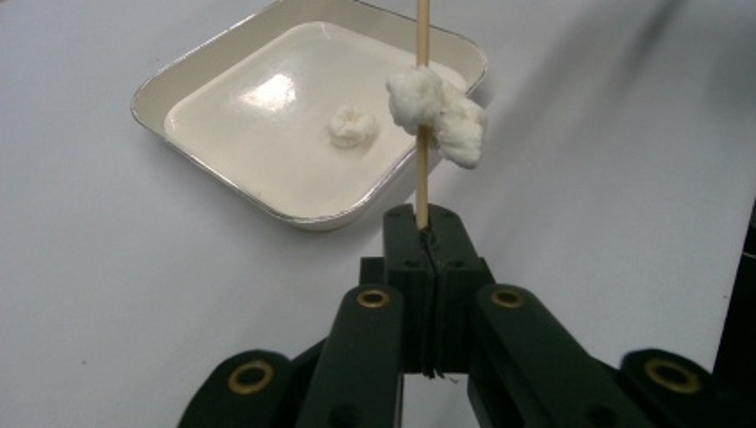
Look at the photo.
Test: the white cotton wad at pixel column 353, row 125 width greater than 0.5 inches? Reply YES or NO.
YES
